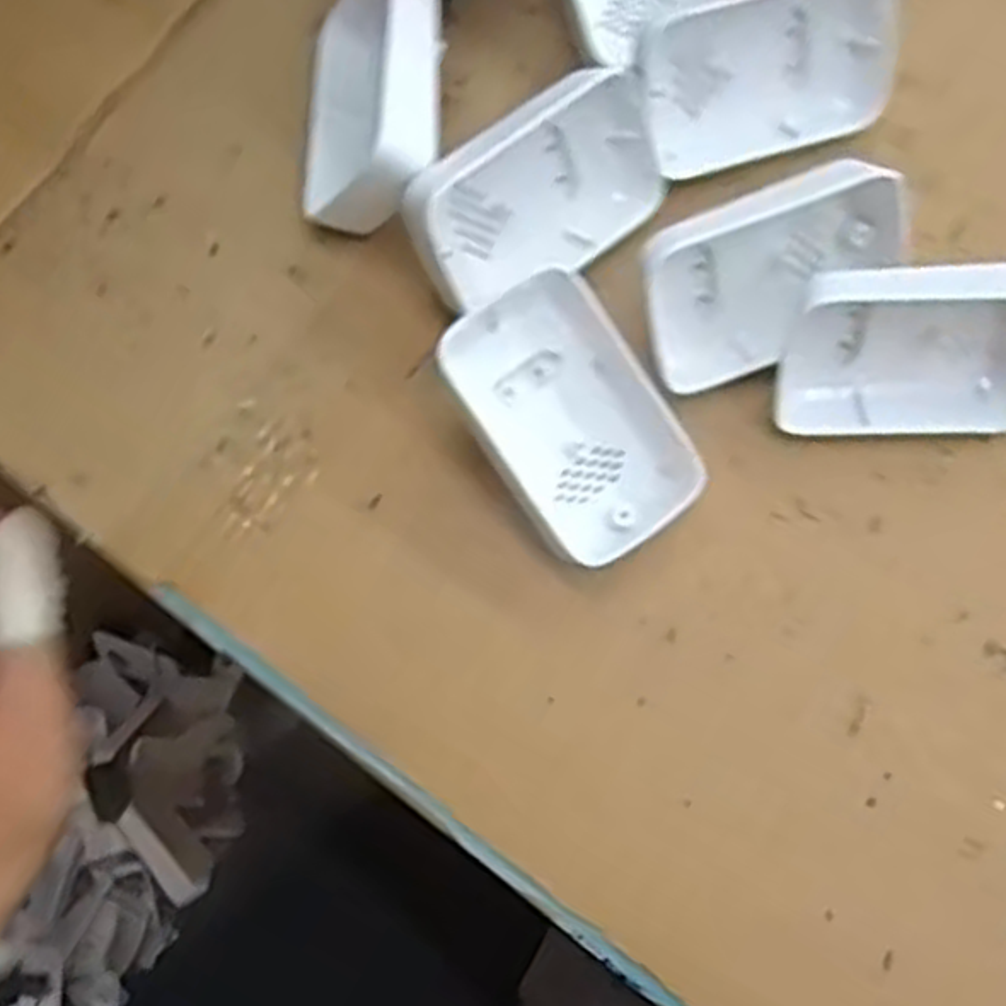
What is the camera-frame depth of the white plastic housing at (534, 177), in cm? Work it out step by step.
Opposite edges: (424, 265), (647, 120)
Actual size across the view: about 9.9 cm
Size in the image = sqrt((647 - 424)^2 + (265 - 120)^2) = 266 px
Focal length: about 1170 px
Distance = focal length * actual size / size in the image = 1170 * 9.9 / 266 = 43.5 cm
